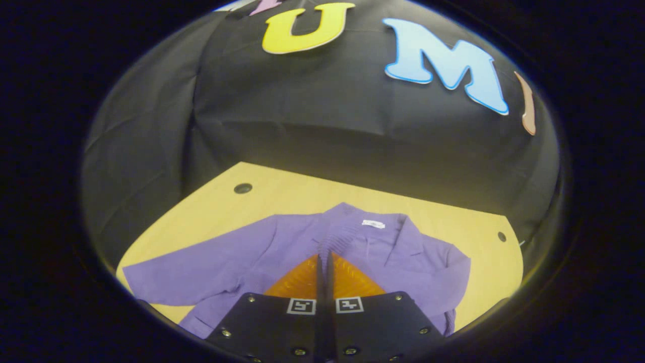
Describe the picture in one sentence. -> A fisheye view shows a gripper above a purple collared garment laid on a light wooden table, with colorful letters on a black cloth backdrop behind it.
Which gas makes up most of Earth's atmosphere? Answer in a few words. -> Nitrogen gas
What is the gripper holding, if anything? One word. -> Nothing
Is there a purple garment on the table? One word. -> Yes
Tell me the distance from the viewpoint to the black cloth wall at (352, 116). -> It's 0.334 m away.
